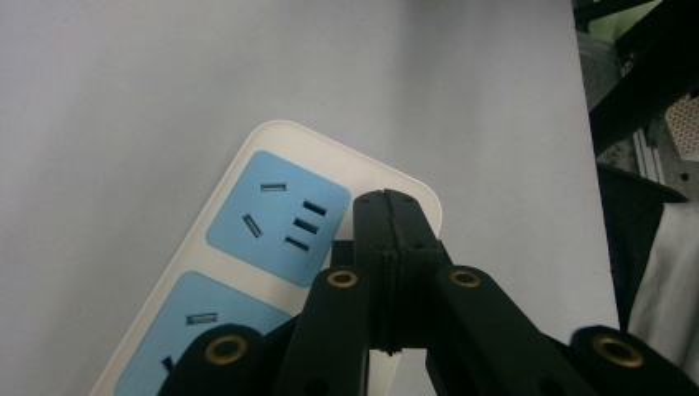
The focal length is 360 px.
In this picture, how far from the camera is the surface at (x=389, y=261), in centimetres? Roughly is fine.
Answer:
Approx. 7 cm.
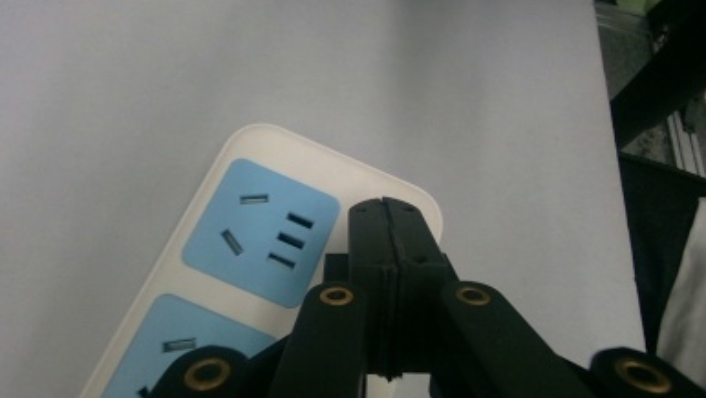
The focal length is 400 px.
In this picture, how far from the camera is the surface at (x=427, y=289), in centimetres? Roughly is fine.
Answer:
Approx. 7 cm.
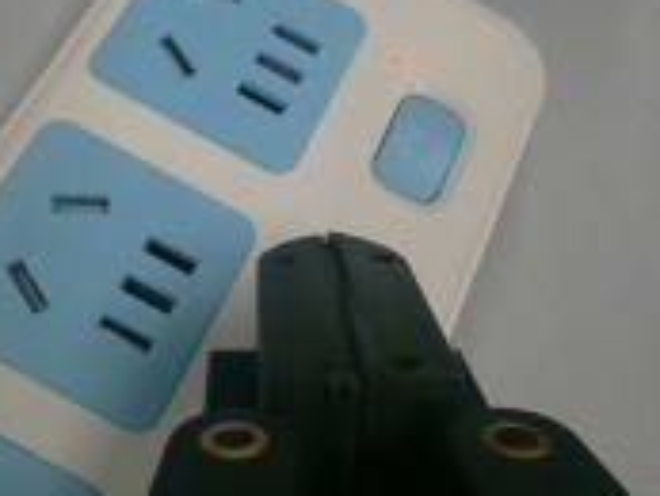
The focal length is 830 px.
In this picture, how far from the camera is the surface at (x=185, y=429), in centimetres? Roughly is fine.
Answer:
Approx. 7 cm.
